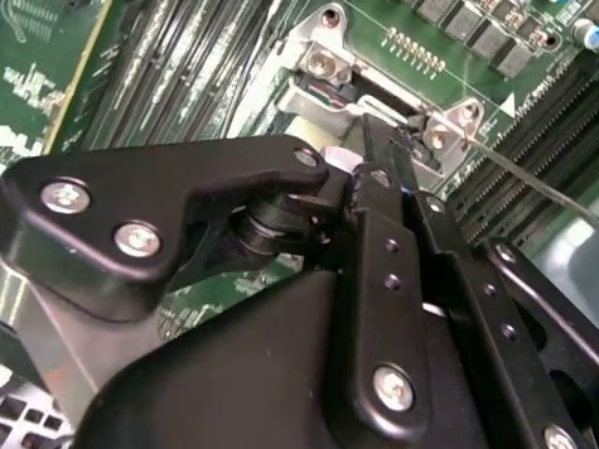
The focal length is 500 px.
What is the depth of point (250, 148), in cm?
10.6
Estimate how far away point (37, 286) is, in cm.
6.6
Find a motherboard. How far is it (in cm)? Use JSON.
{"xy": [551, 13], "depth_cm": 15.1}
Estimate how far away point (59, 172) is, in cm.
7.2
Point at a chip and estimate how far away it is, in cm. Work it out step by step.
Position in the image: (464, 22)
Edge pixels: (453, 36), (474, 7)
Size in pixels = √((474 - 453)² + (36 - 7)²) = 36 px
Physical size ≈ 1.0 cm
Distance from the camera = focal length × physical size / size in pixels = 500 × 1.0 / 36 = 13.9 cm
